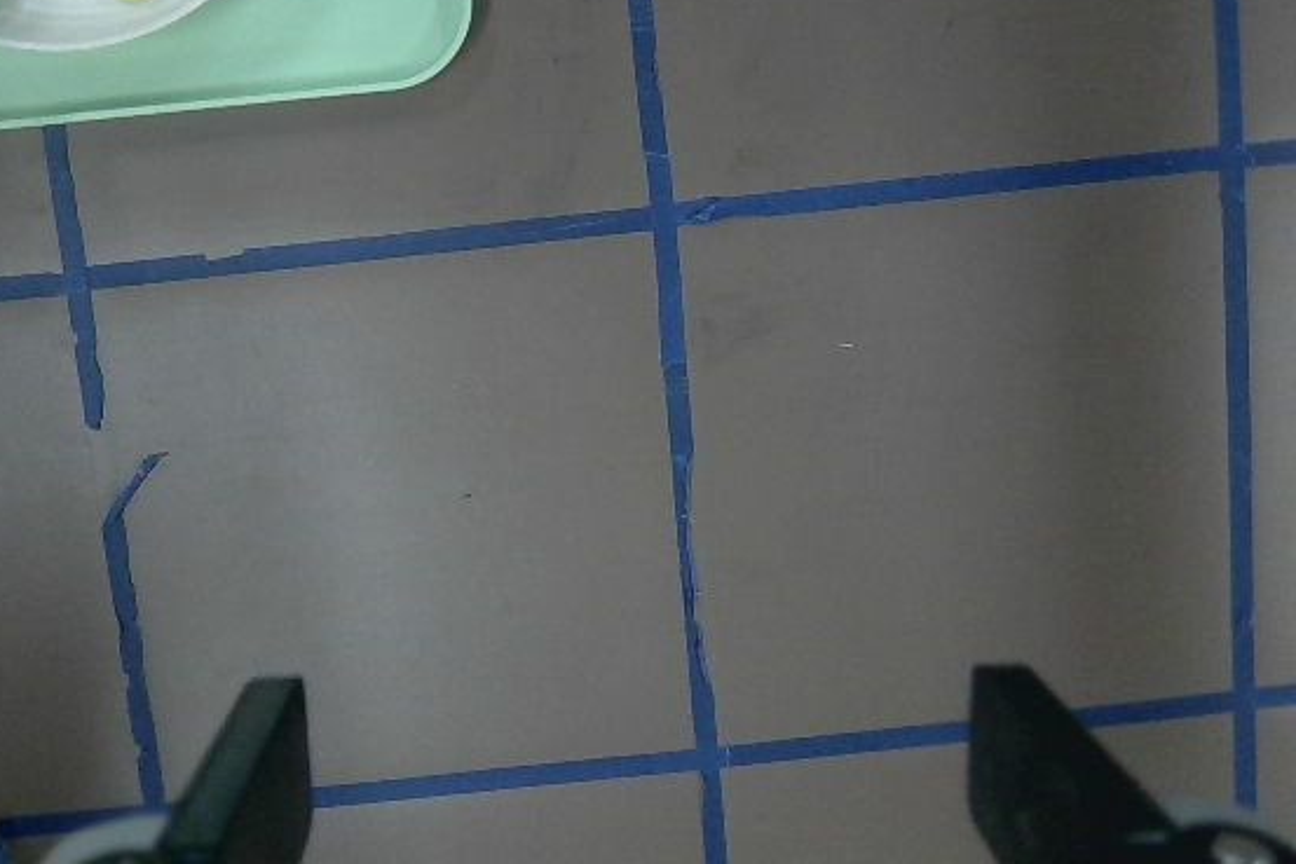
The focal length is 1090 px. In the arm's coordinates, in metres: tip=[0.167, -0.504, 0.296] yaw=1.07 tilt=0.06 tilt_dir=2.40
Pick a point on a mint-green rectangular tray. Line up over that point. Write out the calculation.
Mint-green rectangular tray: at (350, 3)
Going straight down, the gripper lands at: (577, 407)
Offset right in the image ≈ -0.087 m
Offset up in the image ≈ 0.168 m
Image right, in the arm's axes = (cos(yaw), sin(yaw)) = (cos(1.07), sin(1.07)) = (0.480, 0.877)
Image up, in the arm's axes = (-sin(yaw), cos(yaw)) = (-0.877, 0.480)
Move = offset right × image right + offset up × image up = -0.087 × (0.480, 0.877) + 0.168 × (-0.877, 0.480) = (-0.189, 0.004) m
Target = tip + move = (0.167, -0.504) + (-0.189, 0.004) = (-0.022, -0.500) m
Length of the move = √((-0.189)² + 0.004²) = 0.189 m
Lined up before moving (within 0.02 m)? 0.189 ≥ 0.02, so no
